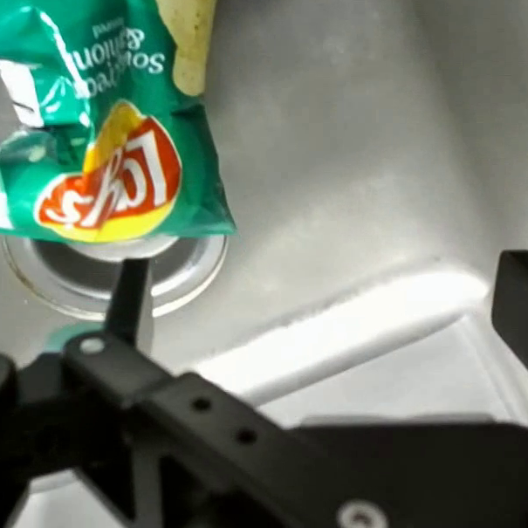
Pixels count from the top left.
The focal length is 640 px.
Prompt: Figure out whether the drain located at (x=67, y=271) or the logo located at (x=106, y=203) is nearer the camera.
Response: logo

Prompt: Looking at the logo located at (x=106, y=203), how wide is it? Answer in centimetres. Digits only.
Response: 5.0

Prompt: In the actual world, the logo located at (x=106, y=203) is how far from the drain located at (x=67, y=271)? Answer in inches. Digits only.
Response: 5.8

